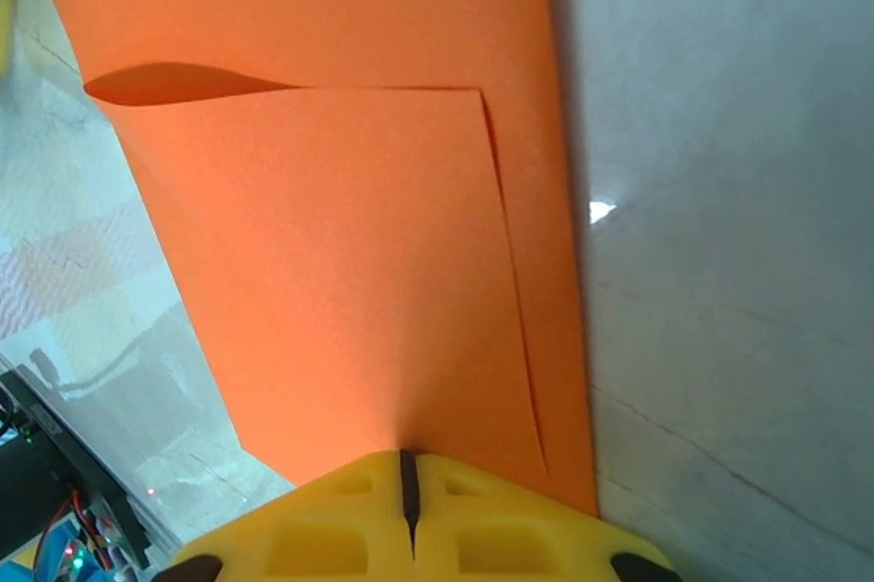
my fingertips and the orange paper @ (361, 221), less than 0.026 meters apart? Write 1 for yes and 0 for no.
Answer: 0
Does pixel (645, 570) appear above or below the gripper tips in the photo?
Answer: below
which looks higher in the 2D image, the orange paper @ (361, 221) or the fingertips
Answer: the orange paper @ (361, 221)
